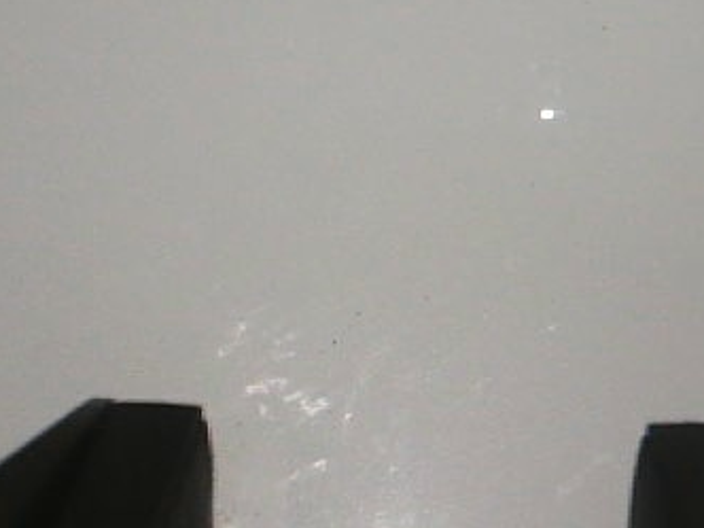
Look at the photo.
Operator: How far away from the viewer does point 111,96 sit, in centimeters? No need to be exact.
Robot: It's about 60 centimeters away.
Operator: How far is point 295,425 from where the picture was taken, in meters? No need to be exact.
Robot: I'd say 0.42 meters.
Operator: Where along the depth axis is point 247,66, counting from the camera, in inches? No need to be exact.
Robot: The camera is 24 inches from point 247,66.
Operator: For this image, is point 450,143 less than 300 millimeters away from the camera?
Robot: no
